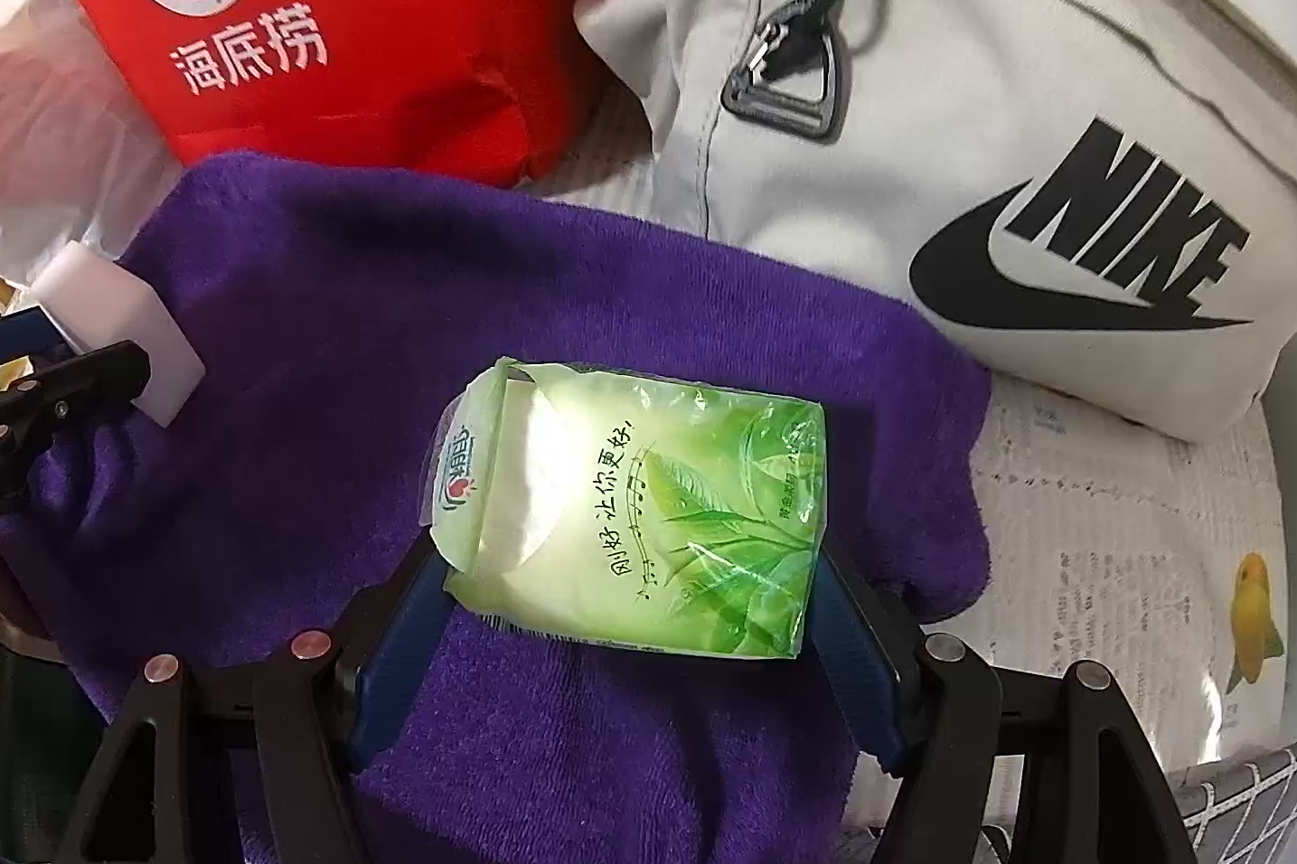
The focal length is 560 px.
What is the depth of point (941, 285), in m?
0.138
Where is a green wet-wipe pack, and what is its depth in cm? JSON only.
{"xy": [598, 506], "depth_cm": 10.4}
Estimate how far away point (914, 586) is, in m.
0.109
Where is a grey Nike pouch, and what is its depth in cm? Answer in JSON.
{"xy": [910, 70], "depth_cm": 10.9}
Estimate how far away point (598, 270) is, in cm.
16.6
